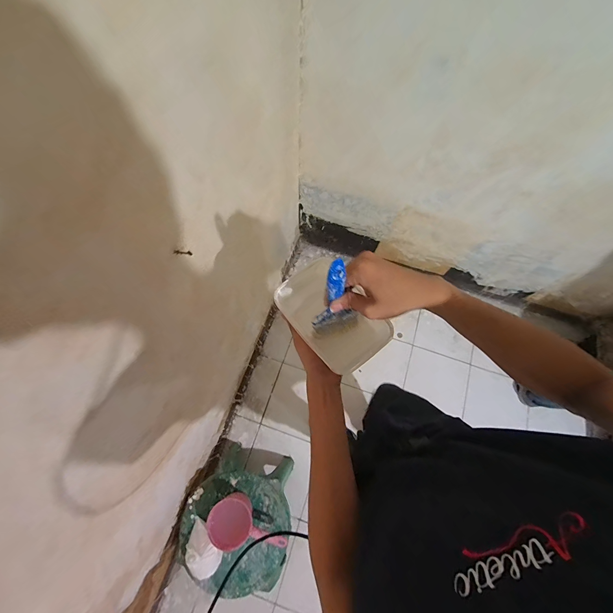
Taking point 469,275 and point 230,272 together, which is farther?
point 469,275

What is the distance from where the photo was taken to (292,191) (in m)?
1.22

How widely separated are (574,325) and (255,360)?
168.2 centimetres

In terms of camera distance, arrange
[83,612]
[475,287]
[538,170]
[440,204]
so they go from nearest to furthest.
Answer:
[83,612] → [538,170] → [440,204] → [475,287]

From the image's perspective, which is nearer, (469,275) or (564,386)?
(564,386)

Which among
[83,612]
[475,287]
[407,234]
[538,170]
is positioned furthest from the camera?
[475,287]

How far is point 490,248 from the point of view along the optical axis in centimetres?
124.6

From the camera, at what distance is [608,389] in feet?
1.11

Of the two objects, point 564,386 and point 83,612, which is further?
point 83,612

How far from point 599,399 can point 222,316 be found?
80.6 centimetres

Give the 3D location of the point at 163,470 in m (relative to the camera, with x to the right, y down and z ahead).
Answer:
(-0.398, 0.456, 0.819)

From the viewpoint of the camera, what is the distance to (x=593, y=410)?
1.157 feet

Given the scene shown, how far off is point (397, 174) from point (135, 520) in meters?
1.30

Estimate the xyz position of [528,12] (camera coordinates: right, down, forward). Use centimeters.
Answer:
(45.6, -60.3, 60.2)

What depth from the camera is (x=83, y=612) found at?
621 mm

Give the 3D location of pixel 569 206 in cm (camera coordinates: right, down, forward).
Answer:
(90.0, -34.2, 100.5)

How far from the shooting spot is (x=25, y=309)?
0.936 ft

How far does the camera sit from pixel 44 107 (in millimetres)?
256

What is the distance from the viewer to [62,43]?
25.9cm

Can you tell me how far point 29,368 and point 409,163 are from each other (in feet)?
3.61

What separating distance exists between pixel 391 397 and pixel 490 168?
80.9 cm

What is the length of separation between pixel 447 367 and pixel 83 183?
1.50 metres

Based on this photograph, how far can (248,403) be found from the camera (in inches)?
56.59
